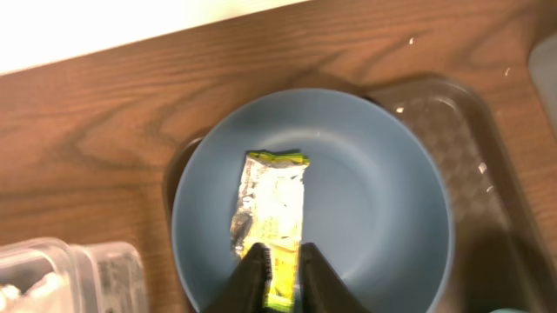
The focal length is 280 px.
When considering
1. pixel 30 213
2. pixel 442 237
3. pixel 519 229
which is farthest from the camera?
pixel 30 213

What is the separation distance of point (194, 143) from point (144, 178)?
0.188ft

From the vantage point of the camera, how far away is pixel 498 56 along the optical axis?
0.903 feet

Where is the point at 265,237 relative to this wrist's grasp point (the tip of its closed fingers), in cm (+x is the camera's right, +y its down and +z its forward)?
(-1.1, 3.2, 13.3)

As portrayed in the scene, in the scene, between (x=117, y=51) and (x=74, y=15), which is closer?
(x=74, y=15)

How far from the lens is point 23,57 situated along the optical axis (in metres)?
0.283

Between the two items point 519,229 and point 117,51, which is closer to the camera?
point 519,229

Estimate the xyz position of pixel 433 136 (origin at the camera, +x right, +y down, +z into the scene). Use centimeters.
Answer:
(14.2, -1.9, 26.1)

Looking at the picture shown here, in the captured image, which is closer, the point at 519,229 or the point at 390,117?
the point at 390,117

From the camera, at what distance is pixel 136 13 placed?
0.866 ft

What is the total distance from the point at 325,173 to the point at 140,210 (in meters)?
0.173

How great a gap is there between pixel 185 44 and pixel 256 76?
83 mm

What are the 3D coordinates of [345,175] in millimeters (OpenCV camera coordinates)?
(58, 16, 254)

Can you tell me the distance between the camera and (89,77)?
287mm

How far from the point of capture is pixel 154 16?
0.890 ft

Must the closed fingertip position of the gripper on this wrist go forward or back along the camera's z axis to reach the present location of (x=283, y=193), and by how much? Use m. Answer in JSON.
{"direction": "forward", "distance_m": 0.140}

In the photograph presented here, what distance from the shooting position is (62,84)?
0.942 ft

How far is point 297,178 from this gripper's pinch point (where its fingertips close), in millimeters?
145

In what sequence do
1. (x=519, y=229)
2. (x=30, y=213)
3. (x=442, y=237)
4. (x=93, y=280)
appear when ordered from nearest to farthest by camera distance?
(x=93, y=280), (x=442, y=237), (x=519, y=229), (x=30, y=213)

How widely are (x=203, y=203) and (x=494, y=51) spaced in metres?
0.312

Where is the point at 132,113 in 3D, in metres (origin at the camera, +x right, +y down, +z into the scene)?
(-0.146, -0.043, 0.278)

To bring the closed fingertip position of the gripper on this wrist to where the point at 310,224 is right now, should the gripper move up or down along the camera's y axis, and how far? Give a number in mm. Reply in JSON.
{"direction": "down", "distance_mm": 26}

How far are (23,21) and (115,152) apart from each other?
134 millimetres

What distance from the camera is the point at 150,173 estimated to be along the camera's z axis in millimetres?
266

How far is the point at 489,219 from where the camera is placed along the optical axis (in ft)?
0.807

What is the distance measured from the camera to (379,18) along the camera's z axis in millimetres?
287

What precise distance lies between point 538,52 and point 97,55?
44.3 cm
